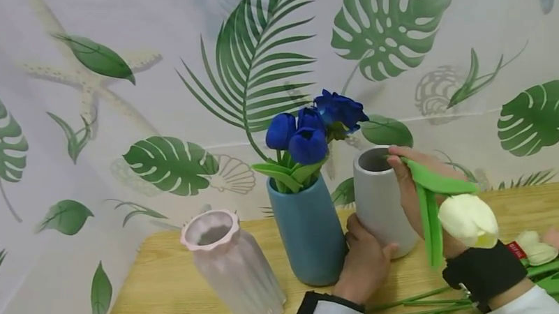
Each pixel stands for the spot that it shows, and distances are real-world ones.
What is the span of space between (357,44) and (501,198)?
41.6 cm

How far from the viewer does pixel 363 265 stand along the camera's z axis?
0.446 m

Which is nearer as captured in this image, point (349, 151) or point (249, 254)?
point (249, 254)

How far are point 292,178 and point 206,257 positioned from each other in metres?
0.148

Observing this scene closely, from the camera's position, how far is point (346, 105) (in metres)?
0.408

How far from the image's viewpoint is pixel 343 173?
61.1 cm

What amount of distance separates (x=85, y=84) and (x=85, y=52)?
52mm

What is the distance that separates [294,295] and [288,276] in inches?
1.98

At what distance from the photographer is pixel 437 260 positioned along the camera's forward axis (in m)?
0.268

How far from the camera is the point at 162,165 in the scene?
0.633 meters

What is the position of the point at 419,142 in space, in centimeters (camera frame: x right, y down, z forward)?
(22.1, -2.7, 55.5)

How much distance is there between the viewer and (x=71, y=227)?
1.854ft

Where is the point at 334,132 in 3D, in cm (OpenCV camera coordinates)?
(6.7, -3.4, 44.5)

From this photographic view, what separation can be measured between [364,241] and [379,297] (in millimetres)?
106

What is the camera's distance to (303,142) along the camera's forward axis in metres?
0.302

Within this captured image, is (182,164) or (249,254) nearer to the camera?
(249,254)

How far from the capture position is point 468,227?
0.204 meters

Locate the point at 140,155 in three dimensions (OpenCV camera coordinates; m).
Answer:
(-0.221, 0.000, 0.620)

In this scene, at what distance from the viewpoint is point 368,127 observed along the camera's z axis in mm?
550

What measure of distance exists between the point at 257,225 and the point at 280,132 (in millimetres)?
381
